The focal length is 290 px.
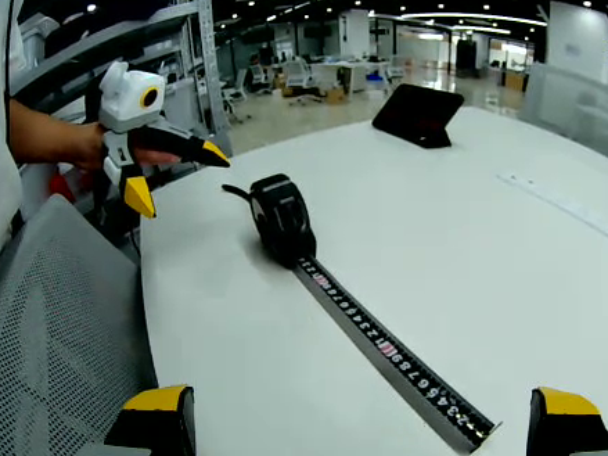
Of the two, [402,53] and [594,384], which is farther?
[402,53]

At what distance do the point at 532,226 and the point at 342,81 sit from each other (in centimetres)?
436.5

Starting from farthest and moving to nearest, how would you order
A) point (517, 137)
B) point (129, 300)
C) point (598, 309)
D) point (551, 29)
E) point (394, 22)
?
point (394, 22), point (551, 29), point (517, 137), point (129, 300), point (598, 309)

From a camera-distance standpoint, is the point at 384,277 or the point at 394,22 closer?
the point at 384,277

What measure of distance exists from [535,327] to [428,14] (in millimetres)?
6617

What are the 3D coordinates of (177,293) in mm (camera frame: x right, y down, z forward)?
(-144, 69, 303)

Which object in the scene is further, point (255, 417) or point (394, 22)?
point (394, 22)

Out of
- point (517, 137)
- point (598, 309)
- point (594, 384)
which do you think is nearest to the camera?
point (594, 384)

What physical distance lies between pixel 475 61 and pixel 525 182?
5964 millimetres

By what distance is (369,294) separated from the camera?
26.6cm

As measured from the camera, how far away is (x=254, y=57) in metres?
4.848

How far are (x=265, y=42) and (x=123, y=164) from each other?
6010 millimetres

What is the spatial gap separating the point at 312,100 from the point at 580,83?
380.5 centimetres

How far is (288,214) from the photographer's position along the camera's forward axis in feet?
0.956

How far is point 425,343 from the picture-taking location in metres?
0.212

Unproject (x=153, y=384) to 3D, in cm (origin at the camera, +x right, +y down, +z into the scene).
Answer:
(-16.7, 15.6, 24.7)

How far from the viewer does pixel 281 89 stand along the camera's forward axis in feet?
14.467

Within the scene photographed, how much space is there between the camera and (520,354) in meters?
0.179

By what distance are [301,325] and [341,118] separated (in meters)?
3.343

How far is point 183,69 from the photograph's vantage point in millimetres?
1222

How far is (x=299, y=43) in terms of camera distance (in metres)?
5.119

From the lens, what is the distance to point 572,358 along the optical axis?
157mm

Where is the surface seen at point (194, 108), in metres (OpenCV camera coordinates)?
(-0.468, -0.485, 1.085)
